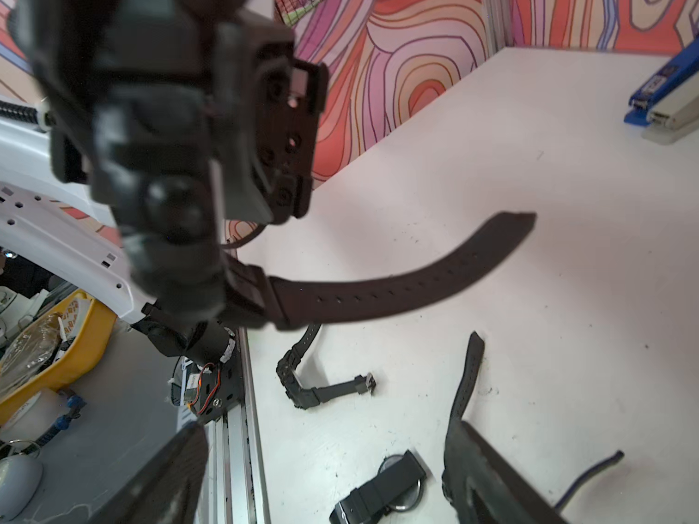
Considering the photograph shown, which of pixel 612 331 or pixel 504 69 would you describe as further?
pixel 504 69

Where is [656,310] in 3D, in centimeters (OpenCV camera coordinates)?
(25.8, 3.8, 28.1)

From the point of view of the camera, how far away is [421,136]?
620 millimetres

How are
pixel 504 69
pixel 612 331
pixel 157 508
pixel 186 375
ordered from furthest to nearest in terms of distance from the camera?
pixel 504 69 → pixel 186 375 → pixel 612 331 → pixel 157 508

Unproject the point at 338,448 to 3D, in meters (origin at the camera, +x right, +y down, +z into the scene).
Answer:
(-0.013, 0.181, 0.324)

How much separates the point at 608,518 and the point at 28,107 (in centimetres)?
49.5

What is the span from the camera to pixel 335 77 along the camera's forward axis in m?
0.639

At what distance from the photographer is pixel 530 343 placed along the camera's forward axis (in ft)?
1.007

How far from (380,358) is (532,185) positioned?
0.290 metres

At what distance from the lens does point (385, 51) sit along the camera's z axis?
25.49 inches

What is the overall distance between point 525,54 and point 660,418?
0.631 meters

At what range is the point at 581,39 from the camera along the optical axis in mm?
577

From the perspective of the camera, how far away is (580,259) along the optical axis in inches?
13.24

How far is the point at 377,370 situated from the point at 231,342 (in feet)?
0.798

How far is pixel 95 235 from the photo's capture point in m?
0.342

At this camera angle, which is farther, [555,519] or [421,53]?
[421,53]

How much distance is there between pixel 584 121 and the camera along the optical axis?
1.487 feet

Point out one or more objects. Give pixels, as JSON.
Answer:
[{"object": "watch", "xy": [381, 291]}]
